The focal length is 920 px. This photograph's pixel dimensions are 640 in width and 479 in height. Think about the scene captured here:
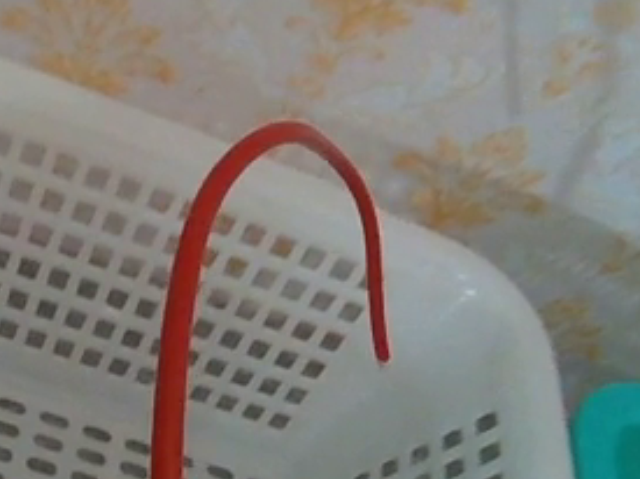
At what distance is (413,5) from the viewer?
29.0 cm

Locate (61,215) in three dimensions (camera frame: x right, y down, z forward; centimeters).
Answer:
(-8.1, -0.8, 27.9)

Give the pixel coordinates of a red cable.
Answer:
[175,408]

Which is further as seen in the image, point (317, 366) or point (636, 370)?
point (636, 370)

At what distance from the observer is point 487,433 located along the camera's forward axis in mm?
278

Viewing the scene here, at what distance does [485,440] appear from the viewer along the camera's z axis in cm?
27.7

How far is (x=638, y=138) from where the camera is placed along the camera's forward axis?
0.327 metres

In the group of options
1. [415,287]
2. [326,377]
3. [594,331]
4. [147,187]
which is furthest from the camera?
[594,331]

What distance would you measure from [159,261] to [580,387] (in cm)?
22.2

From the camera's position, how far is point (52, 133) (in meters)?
0.264

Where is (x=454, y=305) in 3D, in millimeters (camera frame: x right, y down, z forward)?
(41, 21, 297)

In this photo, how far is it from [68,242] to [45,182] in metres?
0.028

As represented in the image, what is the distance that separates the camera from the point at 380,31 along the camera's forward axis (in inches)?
11.65

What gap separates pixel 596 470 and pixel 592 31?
13.1cm

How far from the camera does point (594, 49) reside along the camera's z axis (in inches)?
11.90

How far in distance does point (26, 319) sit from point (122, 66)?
9.2 centimetres

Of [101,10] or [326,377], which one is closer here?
[101,10]

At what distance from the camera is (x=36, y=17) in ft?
0.952
